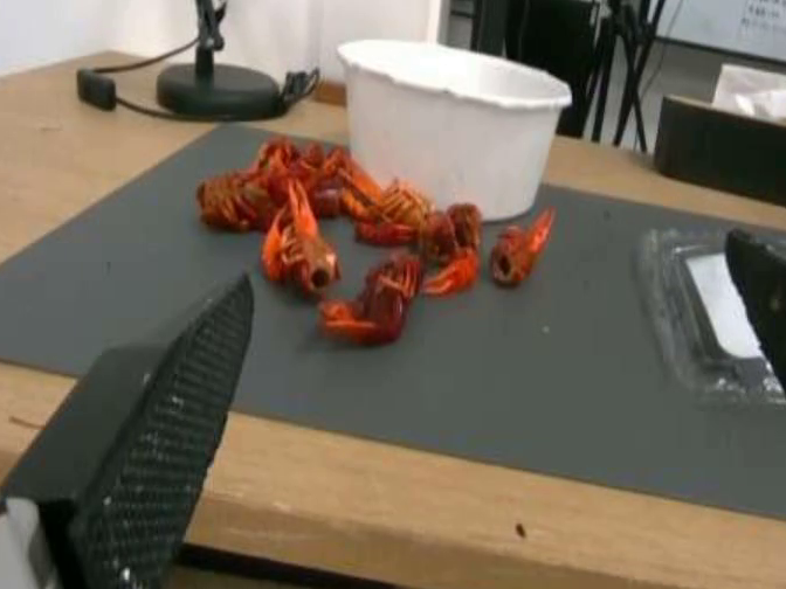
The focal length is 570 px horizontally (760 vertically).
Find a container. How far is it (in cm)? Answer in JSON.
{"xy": [456, 123], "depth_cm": 46.5}
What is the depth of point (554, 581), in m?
0.232
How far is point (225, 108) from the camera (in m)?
0.650
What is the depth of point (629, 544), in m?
0.244
